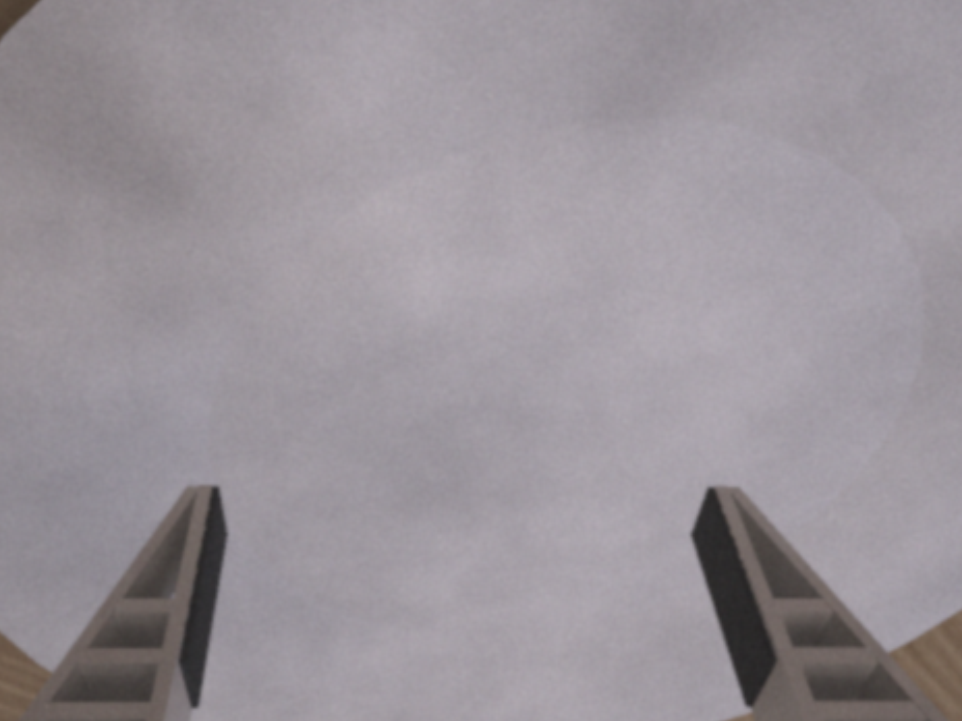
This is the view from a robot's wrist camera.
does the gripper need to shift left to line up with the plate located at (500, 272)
No
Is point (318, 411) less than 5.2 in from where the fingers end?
Yes
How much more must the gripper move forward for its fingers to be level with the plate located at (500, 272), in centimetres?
Depth-wise, along the approach, the plate located at (500, 272) lies in front of the fingers by 5.5 cm.
